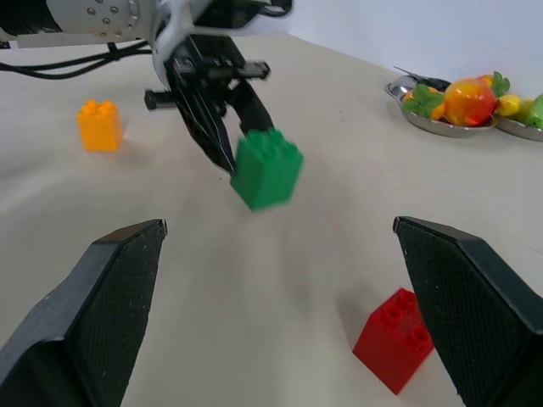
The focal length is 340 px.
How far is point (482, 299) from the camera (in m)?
0.065
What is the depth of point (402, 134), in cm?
45.7
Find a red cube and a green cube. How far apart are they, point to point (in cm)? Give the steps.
Red cube: pixel (393, 345), depth ≈ 16.3 cm
Green cube: pixel (268, 161), depth ≈ 20.0 cm
Difference in the image plane ≈ 11.2 cm
Depth difference = 20.0 - 16.3 = 3.7 cm
Total distance = sqrt(difference in the image plane^2 + depth difference^2) = sqrt(11.2^2 + 3.7^2) = 11.8 cm
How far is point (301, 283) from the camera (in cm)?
23.0
